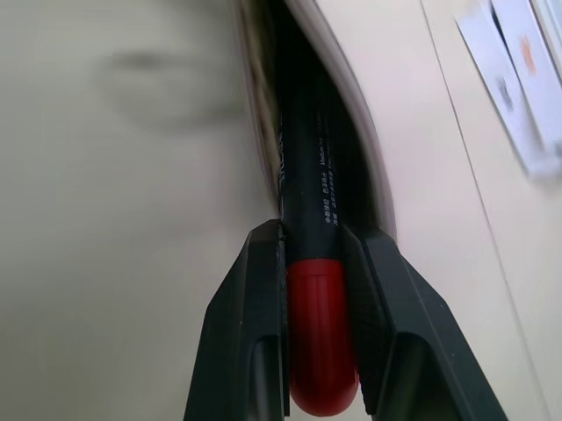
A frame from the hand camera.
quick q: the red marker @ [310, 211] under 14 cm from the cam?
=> Yes.
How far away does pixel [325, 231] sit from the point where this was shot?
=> 8.9 cm.
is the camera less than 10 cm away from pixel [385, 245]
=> Yes.
